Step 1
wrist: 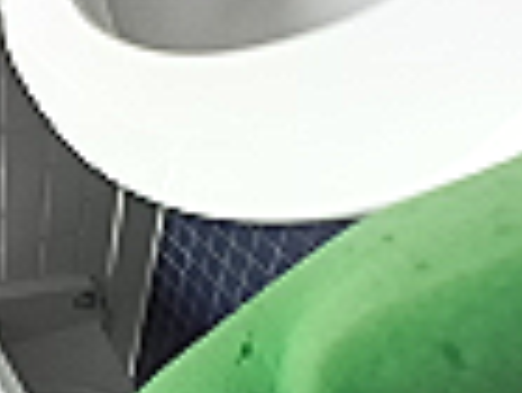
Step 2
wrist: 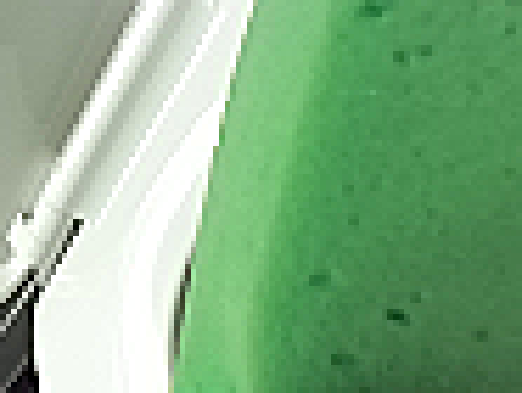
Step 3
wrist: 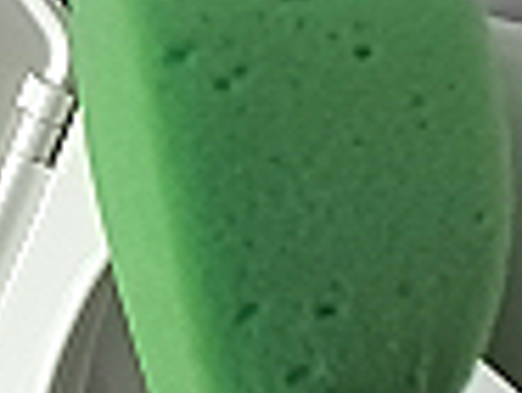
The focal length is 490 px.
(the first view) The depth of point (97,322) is 103 centimetres.
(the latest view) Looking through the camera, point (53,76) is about 27 centimetres away.
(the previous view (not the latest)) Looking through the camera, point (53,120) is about 25 centimetres away.
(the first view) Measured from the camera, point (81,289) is 96 centimetres away.
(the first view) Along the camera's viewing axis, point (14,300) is 87 centimetres out.
